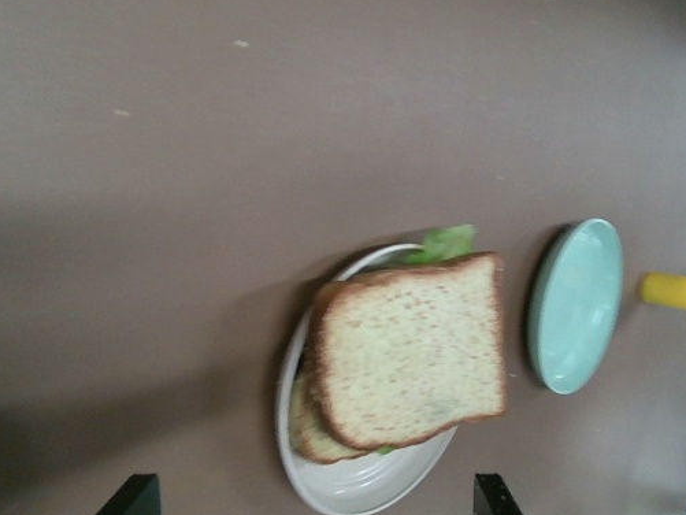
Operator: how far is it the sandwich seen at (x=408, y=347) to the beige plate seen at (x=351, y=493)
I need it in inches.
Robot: 5.1in
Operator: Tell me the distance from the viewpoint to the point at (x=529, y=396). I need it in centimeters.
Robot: 59.0cm
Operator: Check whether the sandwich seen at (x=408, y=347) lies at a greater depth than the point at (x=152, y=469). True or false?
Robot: True
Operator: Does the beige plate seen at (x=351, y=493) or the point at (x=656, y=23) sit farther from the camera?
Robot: The point at (x=656, y=23)
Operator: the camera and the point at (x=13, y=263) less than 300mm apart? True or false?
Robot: True
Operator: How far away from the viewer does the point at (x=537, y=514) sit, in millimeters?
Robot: 656mm
